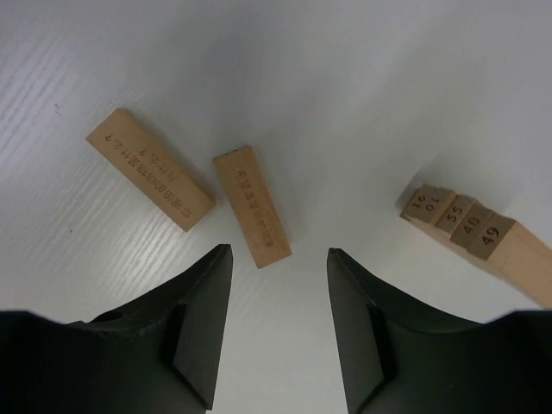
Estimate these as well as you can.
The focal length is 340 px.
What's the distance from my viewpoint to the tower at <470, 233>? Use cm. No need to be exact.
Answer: 18
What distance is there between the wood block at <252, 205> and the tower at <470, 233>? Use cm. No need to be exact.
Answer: 12
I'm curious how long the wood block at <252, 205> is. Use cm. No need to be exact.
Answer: 7
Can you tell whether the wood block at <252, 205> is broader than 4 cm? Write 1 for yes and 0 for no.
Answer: 0
